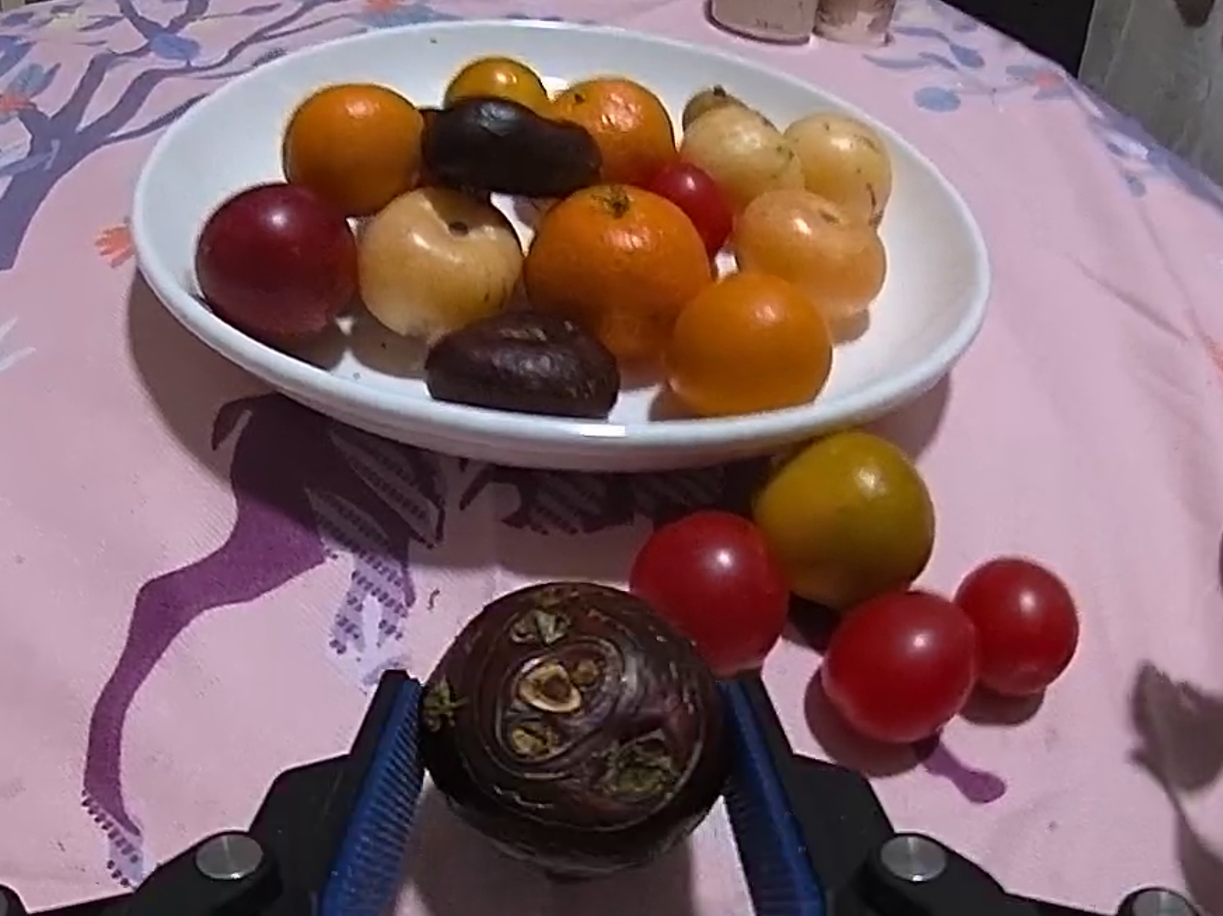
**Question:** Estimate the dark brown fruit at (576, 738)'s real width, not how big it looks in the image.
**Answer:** About 41 mm.

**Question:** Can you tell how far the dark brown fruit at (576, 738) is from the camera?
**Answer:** About 104 mm.

